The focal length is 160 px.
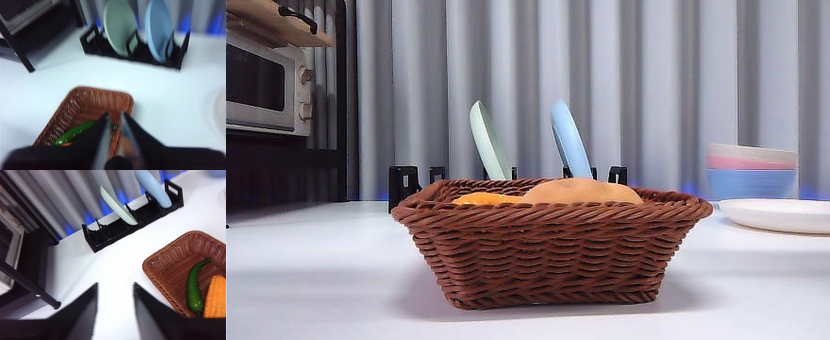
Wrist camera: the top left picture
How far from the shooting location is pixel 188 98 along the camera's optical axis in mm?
468

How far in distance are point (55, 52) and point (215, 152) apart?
0.81 metres

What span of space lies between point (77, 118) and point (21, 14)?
0.53m

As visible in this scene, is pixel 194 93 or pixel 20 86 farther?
pixel 20 86

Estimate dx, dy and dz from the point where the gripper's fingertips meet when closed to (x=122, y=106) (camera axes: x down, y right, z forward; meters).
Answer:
(0.034, 0.020, 0.312)

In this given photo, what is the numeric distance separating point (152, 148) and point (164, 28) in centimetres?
54.7

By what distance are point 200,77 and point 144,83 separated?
0.18 m

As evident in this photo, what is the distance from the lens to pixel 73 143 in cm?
8.1

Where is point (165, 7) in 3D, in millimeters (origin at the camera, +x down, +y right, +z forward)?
(-253, 163, 523)

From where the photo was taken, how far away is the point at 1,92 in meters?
0.62

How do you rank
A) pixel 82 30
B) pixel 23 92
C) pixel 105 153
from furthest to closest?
pixel 82 30
pixel 23 92
pixel 105 153

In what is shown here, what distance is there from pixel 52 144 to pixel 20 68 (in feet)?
1.61

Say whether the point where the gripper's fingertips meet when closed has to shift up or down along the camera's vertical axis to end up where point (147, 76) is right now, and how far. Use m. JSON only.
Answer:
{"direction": "up", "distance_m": 0.055}

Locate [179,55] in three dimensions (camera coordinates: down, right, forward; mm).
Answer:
(-98, 211, 531)

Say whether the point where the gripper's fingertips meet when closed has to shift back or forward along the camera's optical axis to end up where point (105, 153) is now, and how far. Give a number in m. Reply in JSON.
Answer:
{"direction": "back", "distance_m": 0.022}

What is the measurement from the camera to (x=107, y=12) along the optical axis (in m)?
0.52

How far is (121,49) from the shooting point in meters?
0.58

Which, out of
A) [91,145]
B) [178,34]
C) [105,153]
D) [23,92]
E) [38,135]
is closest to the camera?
[91,145]

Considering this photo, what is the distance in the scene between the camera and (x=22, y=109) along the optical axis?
0.54 m

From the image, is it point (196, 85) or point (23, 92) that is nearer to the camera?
point (196, 85)

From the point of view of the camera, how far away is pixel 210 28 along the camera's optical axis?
0.65 m

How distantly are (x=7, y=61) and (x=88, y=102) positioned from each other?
56.8 cm

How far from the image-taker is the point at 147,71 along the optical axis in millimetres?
576

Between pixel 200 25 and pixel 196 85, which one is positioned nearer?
pixel 196 85

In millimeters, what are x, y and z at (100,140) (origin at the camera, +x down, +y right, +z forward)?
(29, -8, 84)

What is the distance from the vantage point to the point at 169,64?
55.7cm

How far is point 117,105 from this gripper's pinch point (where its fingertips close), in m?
0.32
